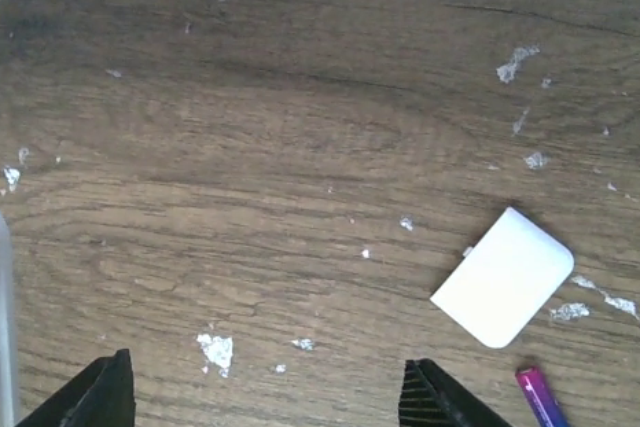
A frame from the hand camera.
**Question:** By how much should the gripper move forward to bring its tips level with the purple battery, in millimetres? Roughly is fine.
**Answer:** 99 millimeters.

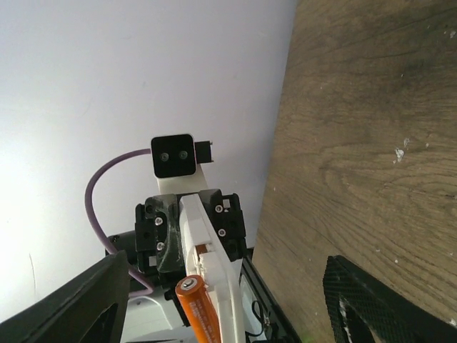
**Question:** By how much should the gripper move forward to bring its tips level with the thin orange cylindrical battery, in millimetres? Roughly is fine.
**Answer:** 5 millimeters.

